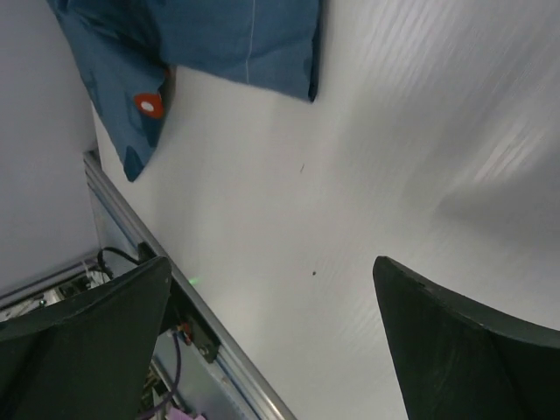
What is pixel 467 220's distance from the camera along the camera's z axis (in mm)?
141

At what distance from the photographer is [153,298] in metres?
0.13

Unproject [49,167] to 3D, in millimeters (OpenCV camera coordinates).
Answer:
(-386, -76, 568)

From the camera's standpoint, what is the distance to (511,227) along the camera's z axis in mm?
129

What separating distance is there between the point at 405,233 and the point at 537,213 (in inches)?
2.21

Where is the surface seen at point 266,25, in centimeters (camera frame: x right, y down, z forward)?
(-0.7, -10.0, 18.2)

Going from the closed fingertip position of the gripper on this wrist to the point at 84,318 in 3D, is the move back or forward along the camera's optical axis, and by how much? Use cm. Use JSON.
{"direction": "back", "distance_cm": 6.8}

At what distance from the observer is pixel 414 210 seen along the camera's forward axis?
0.16 m

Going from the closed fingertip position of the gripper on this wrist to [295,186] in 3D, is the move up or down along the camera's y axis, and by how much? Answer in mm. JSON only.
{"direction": "up", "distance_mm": 37}

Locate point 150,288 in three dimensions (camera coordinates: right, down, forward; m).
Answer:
(-0.047, 0.027, 0.123)

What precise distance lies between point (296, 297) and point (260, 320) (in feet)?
0.28

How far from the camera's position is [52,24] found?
0.43 meters

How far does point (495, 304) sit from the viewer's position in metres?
0.15

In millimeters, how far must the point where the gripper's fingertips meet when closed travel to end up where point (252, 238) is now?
135

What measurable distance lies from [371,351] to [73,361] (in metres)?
0.19

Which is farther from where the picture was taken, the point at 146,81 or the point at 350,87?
the point at 146,81

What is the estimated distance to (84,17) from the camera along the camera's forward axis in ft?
0.81

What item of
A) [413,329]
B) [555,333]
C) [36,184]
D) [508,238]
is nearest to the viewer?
[555,333]

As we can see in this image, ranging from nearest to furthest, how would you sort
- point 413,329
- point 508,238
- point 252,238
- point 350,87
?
1. point 413,329
2. point 508,238
3. point 350,87
4. point 252,238

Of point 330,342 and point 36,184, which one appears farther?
point 36,184

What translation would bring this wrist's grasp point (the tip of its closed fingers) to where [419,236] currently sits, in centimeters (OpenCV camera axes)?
(7.0, -0.9, 1.2)

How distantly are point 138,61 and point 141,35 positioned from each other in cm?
1.9

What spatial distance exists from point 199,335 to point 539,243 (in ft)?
1.42

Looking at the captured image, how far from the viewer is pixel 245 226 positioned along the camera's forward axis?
28.3 cm

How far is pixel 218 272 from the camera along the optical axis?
0.36 m

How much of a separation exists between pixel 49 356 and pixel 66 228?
28.31 inches

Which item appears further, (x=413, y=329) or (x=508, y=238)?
(x=508, y=238)
